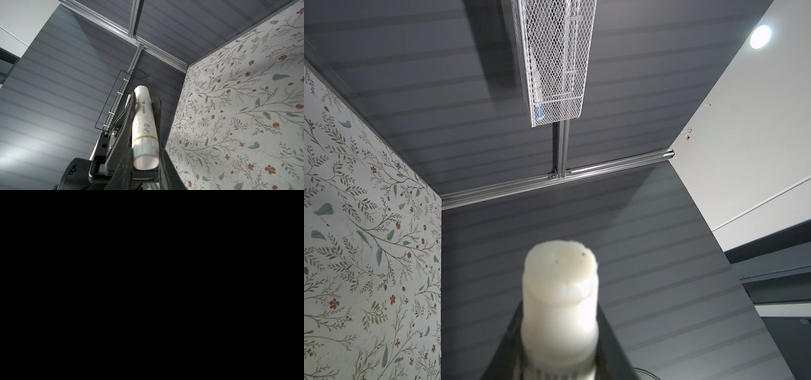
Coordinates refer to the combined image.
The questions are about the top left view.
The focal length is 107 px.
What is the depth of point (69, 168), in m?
0.176
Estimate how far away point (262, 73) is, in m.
0.313
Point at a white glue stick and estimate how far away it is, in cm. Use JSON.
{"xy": [142, 123], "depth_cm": 10.3}
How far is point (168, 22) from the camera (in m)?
0.559
